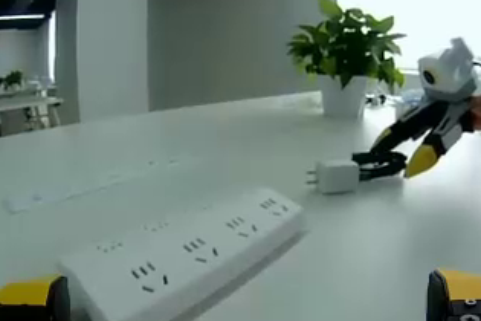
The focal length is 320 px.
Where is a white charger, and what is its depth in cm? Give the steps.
Position in the image: (339, 179)
Opposite edges: (313, 178), (359, 175)
Apparent size = √((359 − 313)² + (178 − 175)²) = 46 px
Actual size ≈ 5.7 cm
Distance from the camera = focal length × actual size / apparent size = 320 × 5.7 / 46 = 39.7 cm
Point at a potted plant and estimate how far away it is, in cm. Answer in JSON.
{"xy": [348, 49], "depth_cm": 88.1}
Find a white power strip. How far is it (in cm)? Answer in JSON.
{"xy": [180, 257], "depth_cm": 20.6}
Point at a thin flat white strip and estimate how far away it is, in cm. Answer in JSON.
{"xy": [81, 188], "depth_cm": 40.0}
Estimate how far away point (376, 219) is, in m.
0.306
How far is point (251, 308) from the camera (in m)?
0.191
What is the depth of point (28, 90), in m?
3.174
